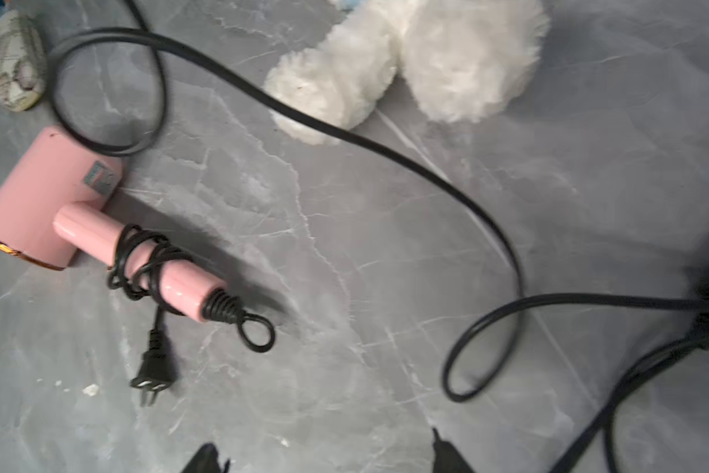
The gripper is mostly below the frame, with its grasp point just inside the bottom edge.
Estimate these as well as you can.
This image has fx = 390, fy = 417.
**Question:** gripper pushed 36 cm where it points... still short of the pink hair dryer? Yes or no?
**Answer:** No

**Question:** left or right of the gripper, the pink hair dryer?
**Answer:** left

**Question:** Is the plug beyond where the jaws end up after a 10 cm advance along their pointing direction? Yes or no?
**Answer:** Yes

